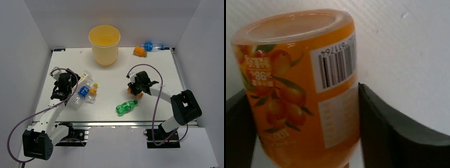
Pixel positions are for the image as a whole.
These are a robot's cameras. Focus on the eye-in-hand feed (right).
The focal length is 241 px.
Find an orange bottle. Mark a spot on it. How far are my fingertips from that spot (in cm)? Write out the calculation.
Where the fingertips would meet: pixel (310, 88), depth: about 14.9 cm
Orange bottle: pixel (296, 65), depth: about 9.7 cm
Ahead = object depth - fingertip depth = 9.7 - 14.9 = -5.2 cm
Right of the fingertips: about -0.3 cm
Down from the fingertips: about -1.5 cm
Straight-line distance = sqrt(ahead^2 + right^2 + down^2) = sqrt((-5.2)^2 + (-0.3)^2 + (-1.5)^2) = 5.4 cm
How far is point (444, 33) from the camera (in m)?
0.17
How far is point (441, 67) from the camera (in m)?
0.18
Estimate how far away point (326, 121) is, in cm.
11.0
